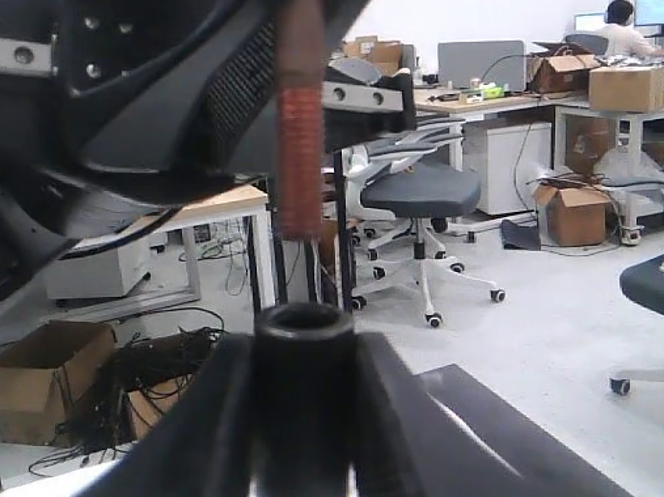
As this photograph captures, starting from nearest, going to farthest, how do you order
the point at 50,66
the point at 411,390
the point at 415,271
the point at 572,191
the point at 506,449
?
the point at 411,390 → the point at 50,66 → the point at 506,449 → the point at 415,271 → the point at 572,191

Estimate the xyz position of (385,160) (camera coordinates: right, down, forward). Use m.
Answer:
(0.225, -0.371, 2.686)

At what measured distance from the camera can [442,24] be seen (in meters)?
4.734

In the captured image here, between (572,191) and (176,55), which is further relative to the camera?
(572,191)

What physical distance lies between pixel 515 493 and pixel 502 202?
3878 mm

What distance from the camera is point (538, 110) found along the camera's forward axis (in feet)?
12.283

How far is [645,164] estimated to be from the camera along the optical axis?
3335 mm

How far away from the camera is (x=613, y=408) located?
2029 millimetres

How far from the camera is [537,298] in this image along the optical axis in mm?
2825

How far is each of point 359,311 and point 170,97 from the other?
2.715 metres

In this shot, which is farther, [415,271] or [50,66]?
[415,271]

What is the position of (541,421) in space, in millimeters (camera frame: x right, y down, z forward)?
(618, 510, 1988)

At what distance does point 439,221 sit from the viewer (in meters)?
2.828

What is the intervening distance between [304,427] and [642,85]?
11.198 feet

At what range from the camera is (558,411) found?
2.032 metres

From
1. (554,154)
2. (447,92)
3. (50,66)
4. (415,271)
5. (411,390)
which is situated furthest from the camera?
(447,92)

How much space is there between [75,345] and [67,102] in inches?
91.75

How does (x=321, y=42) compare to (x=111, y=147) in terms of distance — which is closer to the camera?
(x=321, y=42)

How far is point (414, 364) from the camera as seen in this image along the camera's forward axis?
7.748ft

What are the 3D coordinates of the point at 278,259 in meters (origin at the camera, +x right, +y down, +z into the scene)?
(-0.186, 0.038, 2.217)

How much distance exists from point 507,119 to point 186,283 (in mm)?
2037

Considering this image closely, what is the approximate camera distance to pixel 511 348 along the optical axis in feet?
7.963

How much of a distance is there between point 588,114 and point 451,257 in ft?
3.606
